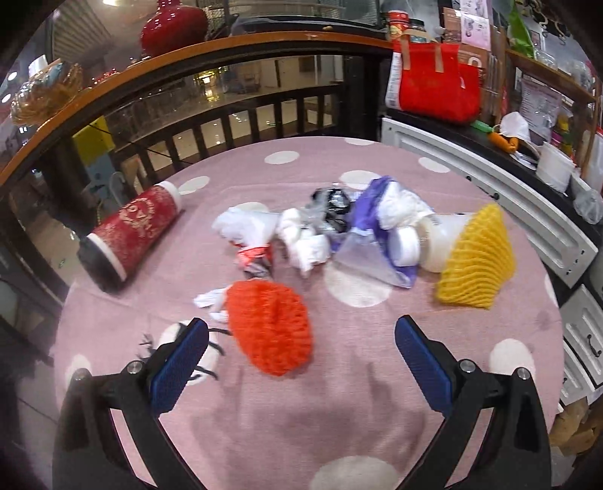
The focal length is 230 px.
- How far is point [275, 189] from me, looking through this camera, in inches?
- 14 in
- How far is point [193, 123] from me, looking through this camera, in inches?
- 34 in
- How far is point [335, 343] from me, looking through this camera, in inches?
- 7 in
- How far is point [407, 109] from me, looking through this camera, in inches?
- 23 in
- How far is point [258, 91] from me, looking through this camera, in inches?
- 38 in
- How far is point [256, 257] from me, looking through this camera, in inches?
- 9 in
